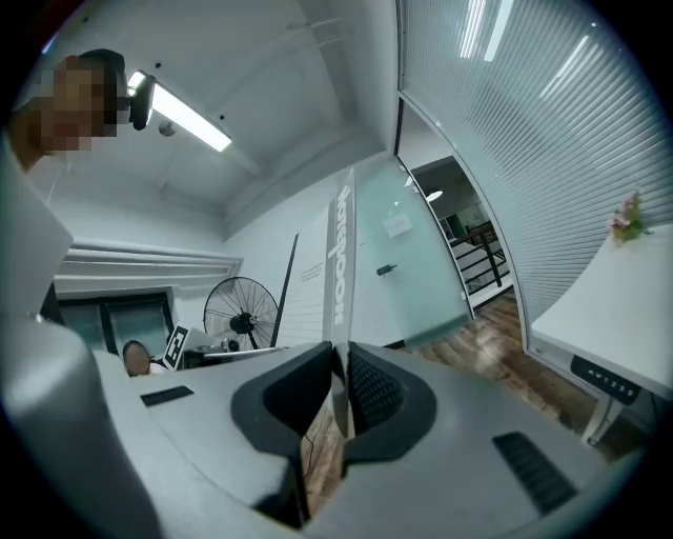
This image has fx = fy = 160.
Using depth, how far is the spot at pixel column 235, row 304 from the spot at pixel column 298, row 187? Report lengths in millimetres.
Just about 1763 millimetres.
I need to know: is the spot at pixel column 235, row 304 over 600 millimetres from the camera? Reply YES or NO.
YES
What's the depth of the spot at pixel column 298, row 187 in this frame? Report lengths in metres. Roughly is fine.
Approximately 2.13 metres.
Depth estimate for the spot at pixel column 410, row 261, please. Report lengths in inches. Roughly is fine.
The spot at pixel column 410, row 261 sits about 64 inches away.
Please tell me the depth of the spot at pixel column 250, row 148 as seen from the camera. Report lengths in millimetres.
1881 millimetres, roughly.
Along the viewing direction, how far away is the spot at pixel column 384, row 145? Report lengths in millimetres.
The camera is 1804 millimetres from the spot at pixel column 384, row 145.
